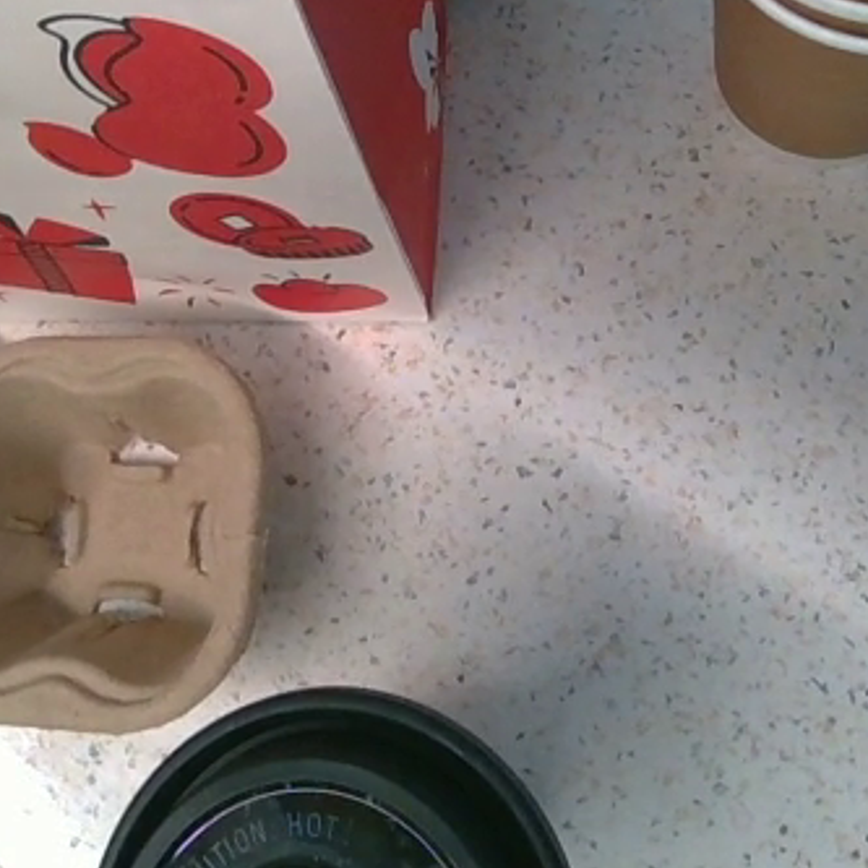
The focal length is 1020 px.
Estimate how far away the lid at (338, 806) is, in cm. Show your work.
True span ≈ 7.4 cm
Edges: (131, 806), (535, 806)
Span in pixels = 535 - 131 = 404 px
Depth = focal length × true span / span in pixels = 1020 × 7.4 / 404 = 18.7 cm
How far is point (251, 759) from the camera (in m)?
0.177
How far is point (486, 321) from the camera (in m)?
0.318
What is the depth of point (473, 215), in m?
0.329
